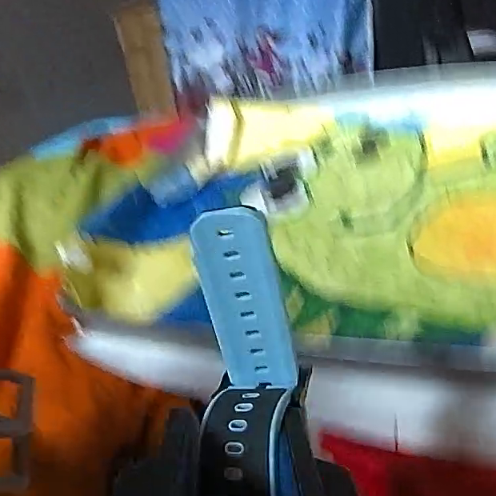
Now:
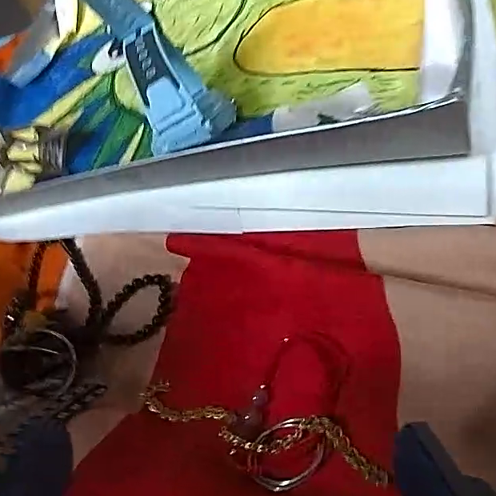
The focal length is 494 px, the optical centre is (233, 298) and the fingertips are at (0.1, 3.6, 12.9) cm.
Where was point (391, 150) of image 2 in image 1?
out of view
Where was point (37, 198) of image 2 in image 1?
[167, 338]
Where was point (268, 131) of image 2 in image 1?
[469, 360]
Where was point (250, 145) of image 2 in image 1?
[447, 367]
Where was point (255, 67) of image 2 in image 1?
[431, 258]
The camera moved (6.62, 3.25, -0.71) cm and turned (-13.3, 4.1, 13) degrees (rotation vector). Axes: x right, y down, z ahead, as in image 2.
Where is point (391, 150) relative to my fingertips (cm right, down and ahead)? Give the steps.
Match in image 1: out of view, so can't triangulate
Depth ≈ 19.0 cm
Right of the camera ≈ 6.6 cm
Down from the camera ≈ -6.1 cm
Offset = (right, down, depth) − fingertips = (6.6, -6.1, 19.0) − (0.1, 3.6, 12.9) = (6.5, -9.7, 6.1) cm
If I closed now, would that point be between the fingertips? no
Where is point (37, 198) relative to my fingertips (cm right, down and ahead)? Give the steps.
Match in image 1: (167, 338)
Lens distortion: too large to triangulate
Depth ≈ 27.9 cm
Right of the camera ≈ -11.9 cm
Down from the camera ≈ -6.1 cm
Offset = (right, down, depth) − fingertips = (-11.9, -6.1, 27.9) − (0.1, 3.6, 12.9) = (-12.0, -9.7, 15.0) cm
If I closed now, would that point be between the fingertips? no
